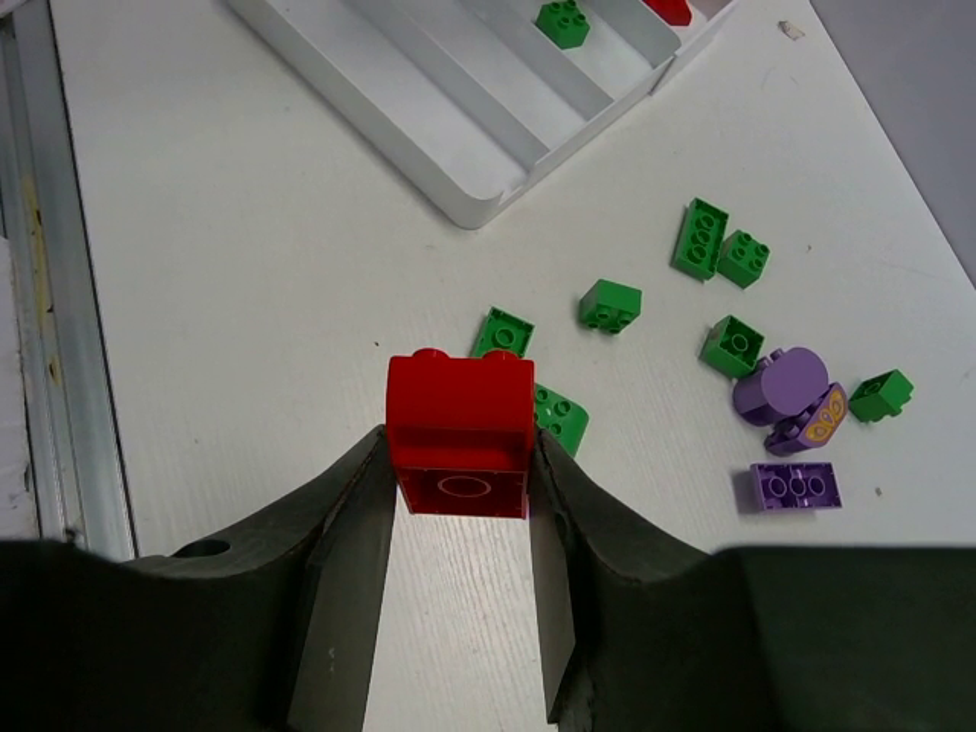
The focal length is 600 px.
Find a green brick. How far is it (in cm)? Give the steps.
Position in the image: (612, 305)
Edge pixels: (582, 299), (638, 315)
Size in pixels = √((638 - 582)² + (315 - 299)²) = 58 px
Actual size ≈ 4.0 cm
Distance from the camera = focal length · actual size / size in pixels = 600 · 4.0 / 58 = 41.4 cm
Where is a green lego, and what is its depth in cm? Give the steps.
Position in the image: (734, 346)
Edge pixels: (709, 333), (755, 362)
Size in pixels = √((755 - 709)² + (362 - 333)²) = 54 px
Actual size ≈ 3.8 cm
Distance from the camera = focal length · actual size / size in pixels = 600 · 3.8 / 54 = 42.2 cm
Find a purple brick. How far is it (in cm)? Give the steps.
Position in the image: (787, 487)
Edge pixels: (795, 464), (796, 509)
Size in pixels = √((796 - 795)² + (509 - 464)²) = 45 px
Actual size ≈ 3.1 cm
Distance from the camera = focal length · actual size / size in pixels = 600 · 3.1 / 45 = 41.3 cm
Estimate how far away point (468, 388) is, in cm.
12.5
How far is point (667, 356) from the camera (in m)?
0.433
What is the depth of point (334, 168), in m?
0.414
